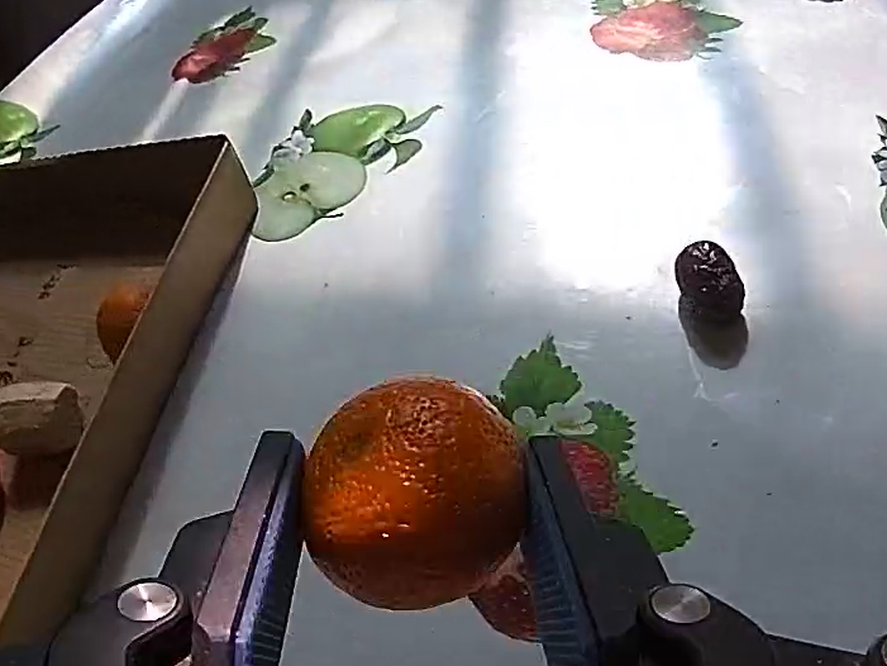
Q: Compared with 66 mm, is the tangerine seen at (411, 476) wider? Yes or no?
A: no
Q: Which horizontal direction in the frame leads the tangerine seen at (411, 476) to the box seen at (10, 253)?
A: left
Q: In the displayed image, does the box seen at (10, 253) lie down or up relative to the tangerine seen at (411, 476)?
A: up
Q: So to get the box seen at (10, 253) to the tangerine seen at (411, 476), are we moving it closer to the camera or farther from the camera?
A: closer
